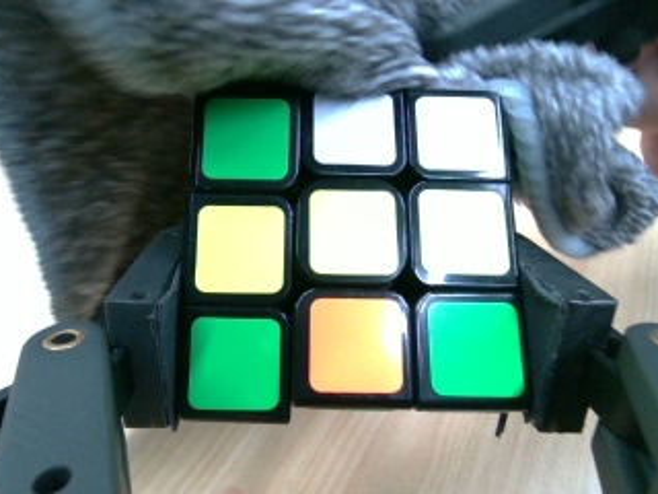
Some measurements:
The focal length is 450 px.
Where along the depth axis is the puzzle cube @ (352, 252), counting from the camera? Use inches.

3.4 in

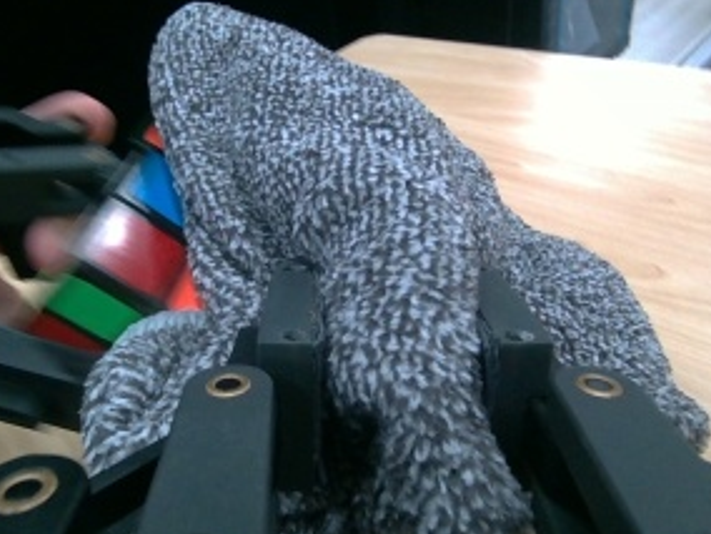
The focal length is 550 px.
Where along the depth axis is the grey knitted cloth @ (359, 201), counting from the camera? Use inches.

4.1 in

